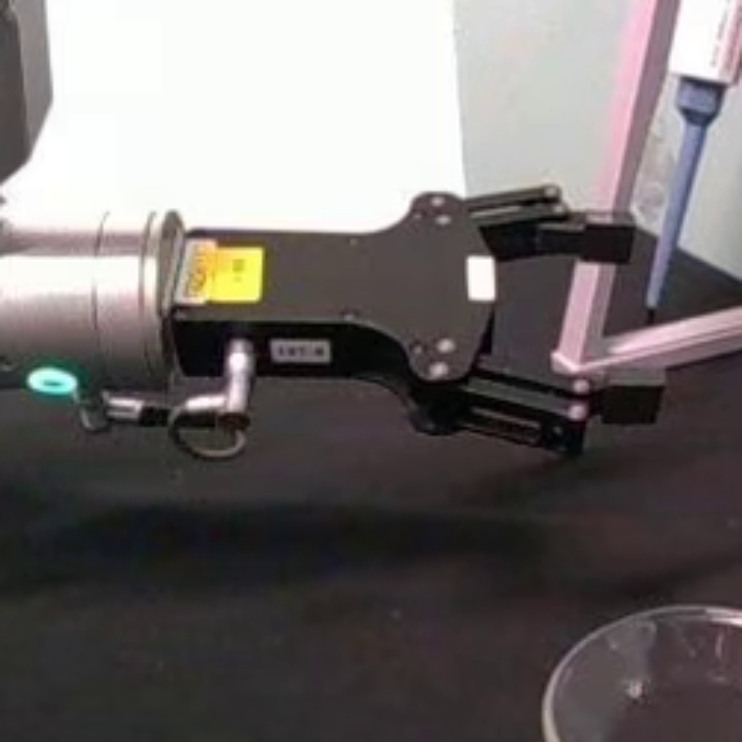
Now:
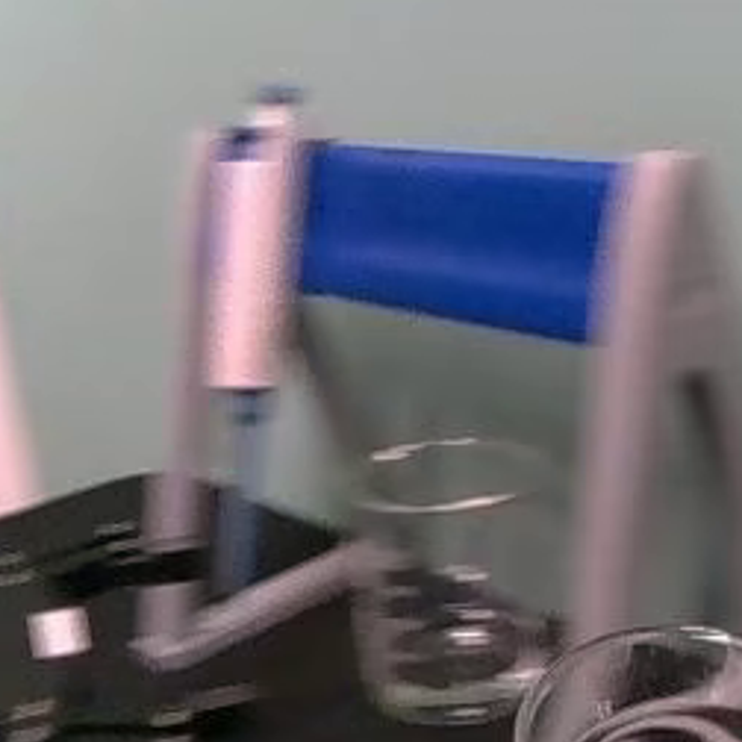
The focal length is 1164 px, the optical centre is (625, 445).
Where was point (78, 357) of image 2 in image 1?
[525, 86]
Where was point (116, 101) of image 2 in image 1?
out of view
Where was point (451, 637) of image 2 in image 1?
out of view
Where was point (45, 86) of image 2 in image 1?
out of view
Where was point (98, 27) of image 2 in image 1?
out of view
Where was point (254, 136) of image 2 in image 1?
out of view
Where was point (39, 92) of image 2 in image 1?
out of view
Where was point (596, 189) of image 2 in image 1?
out of view
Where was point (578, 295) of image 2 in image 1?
out of view
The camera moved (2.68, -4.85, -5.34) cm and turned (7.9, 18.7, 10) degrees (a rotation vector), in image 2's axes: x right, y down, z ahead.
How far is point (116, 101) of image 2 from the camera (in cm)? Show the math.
Same point in image 1: out of view, so can't triangulate
Depth by eye ~ 77.7 cm
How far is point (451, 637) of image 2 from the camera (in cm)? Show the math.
Same point in image 1: out of view, so can't triangulate
Depth by eye ~ 57.4 cm
